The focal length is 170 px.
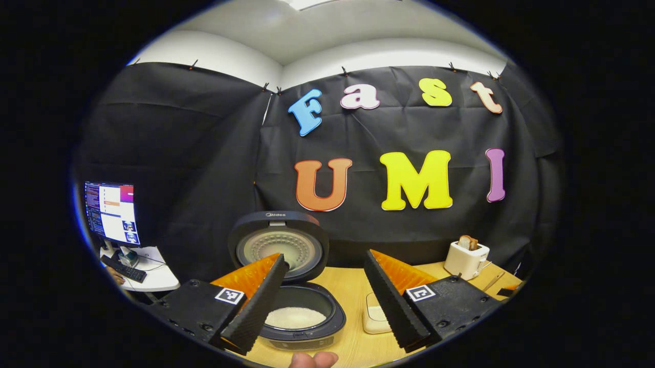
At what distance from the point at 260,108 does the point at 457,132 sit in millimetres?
1131

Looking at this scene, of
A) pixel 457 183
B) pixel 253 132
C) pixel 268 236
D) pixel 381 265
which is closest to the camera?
pixel 381 265

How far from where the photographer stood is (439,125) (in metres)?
0.569

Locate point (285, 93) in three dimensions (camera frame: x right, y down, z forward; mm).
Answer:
(-283, -721, 930)

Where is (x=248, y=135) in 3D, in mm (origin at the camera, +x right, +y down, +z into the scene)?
(-464, -337, 852)

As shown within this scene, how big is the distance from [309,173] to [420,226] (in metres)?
0.599

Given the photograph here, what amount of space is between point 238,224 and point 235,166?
2.221 feet

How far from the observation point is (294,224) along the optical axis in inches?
10.89

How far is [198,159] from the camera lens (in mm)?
638

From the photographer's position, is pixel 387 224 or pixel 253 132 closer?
pixel 387 224

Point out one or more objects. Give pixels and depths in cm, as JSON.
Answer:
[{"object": "rice cooker", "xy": [279, 240], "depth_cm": 30.0}]

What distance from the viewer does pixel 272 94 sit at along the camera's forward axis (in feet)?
3.135

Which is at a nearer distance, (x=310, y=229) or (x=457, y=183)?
(x=310, y=229)

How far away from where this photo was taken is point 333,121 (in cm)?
79.9

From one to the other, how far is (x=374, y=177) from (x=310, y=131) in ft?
1.468

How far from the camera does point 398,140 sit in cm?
64.9

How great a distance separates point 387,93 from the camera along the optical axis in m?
0.678

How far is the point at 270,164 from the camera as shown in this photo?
0.868m
